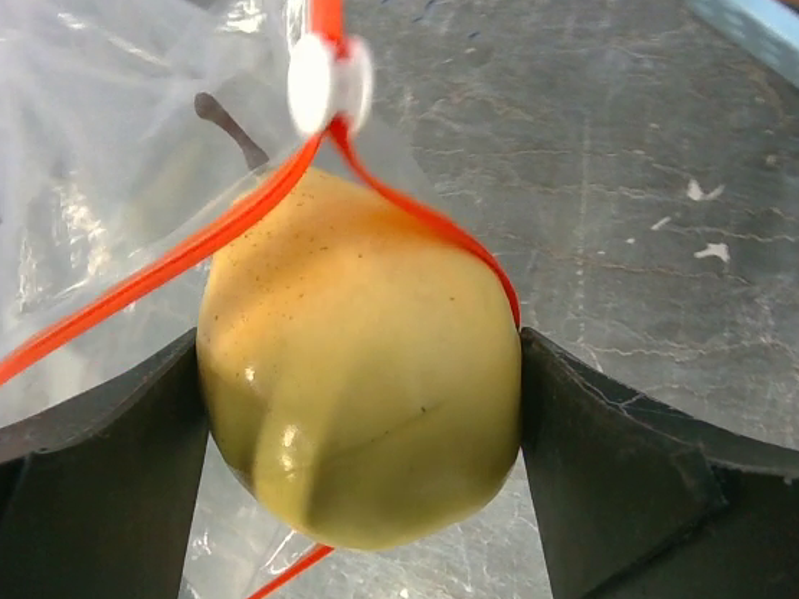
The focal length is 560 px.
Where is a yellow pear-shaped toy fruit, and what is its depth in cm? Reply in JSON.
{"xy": [360, 354], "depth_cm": 10.3}
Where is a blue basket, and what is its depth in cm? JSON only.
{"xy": [743, 10], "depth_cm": 14.2}
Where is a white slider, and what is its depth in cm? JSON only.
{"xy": [328, 85], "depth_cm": 10.6}
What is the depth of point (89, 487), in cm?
7.8
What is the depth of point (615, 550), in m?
0.084
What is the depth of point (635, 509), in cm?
7.8
